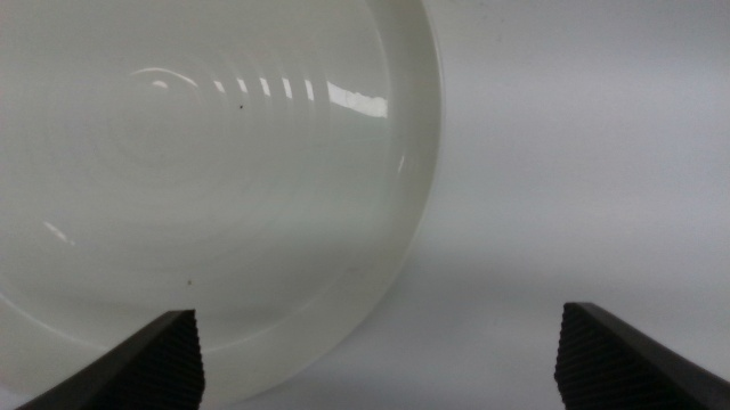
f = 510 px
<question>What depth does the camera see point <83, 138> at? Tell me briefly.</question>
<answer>0.176 m.</answer>
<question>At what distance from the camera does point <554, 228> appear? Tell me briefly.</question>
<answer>I'd say 0.177 m.</answer>
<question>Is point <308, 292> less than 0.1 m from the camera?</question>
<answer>nope</answer>
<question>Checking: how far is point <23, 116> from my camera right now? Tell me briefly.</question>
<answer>Around 0.176 m.</answer>
